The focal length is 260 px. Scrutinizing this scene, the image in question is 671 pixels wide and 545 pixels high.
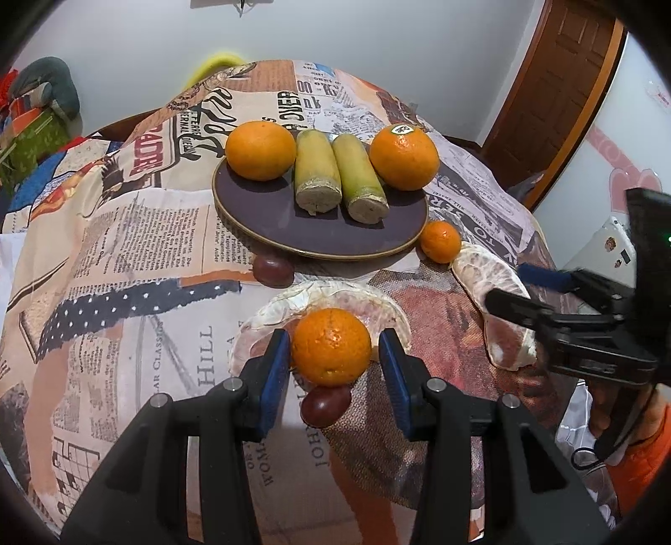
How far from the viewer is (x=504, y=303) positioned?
0.141 m

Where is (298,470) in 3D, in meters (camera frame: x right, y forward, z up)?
(-0.018, 0.093, -0.093)

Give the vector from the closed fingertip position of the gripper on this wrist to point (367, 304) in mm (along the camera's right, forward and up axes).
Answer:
(18, 13, 16)

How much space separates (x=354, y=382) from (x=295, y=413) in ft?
0.115

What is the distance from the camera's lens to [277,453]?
9.7 centimetres

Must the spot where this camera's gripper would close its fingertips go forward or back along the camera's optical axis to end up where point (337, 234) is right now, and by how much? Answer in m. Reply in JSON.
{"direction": "forward", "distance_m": 0.063}

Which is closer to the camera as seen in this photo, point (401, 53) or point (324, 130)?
point (324, 130)

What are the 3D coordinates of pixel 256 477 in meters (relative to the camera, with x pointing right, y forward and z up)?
(-0.037, 0.087, -0.097)

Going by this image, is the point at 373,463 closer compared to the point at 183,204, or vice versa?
the point at 373,463

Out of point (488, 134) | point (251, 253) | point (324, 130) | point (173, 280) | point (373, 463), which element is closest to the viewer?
point (373, 463)

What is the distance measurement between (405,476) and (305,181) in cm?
20.0

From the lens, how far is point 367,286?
14.9 cm

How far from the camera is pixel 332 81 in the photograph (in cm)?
48.7

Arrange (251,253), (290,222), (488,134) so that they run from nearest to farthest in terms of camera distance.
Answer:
(251,253) < (290,222) < (488,134)

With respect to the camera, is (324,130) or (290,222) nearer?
(290,222)

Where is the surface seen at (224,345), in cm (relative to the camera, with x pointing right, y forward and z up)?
(-6.0, 12.5, -4.0)

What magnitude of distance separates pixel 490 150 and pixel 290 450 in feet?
8.236

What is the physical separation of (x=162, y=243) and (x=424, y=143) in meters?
0.232

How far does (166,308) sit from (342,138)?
0.221m

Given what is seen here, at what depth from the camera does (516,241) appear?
10.98 inches

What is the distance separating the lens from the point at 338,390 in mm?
113

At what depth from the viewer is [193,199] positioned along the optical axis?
0.626 ft

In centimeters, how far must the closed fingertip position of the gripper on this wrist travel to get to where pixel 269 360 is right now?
4.6

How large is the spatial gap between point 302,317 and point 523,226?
1.138 feet

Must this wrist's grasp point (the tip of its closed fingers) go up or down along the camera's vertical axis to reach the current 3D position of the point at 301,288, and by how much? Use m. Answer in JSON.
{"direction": "up", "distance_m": 0.025}

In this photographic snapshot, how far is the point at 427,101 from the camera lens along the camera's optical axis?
1508 mm

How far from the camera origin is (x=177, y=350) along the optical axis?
0.115m
